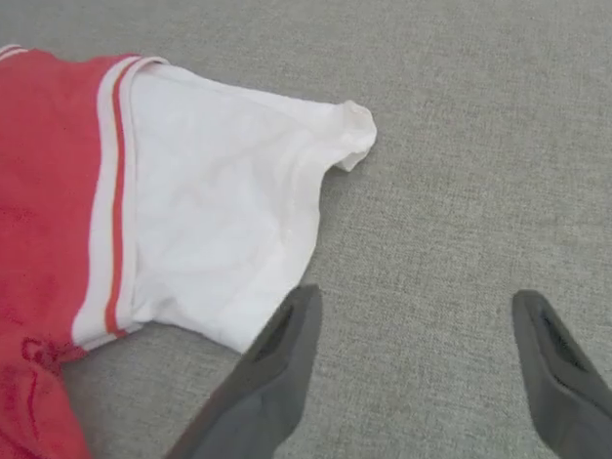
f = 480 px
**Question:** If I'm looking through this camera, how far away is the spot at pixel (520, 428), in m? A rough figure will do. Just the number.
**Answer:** 0.14

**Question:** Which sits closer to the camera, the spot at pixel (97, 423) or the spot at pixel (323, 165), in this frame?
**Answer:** spot at pixel (97, 423)

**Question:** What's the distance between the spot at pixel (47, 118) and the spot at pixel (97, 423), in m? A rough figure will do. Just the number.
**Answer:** 0.14

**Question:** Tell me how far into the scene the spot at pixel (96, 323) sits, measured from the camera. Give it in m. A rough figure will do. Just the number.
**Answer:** 0.18

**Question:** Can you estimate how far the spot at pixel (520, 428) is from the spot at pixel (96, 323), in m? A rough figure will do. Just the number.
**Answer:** 0.15

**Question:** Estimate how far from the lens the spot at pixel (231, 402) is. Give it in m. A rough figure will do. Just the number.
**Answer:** 0.08

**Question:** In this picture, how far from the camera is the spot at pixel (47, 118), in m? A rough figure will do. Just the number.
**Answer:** 0.24

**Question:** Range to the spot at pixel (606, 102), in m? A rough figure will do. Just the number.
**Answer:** 0.21

